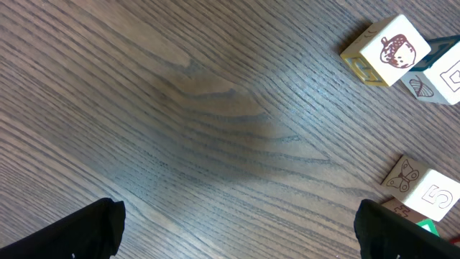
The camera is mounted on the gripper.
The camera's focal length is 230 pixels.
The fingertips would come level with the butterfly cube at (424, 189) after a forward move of 5 centimetres.
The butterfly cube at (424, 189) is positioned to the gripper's right.
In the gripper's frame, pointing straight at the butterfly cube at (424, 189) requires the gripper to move down.
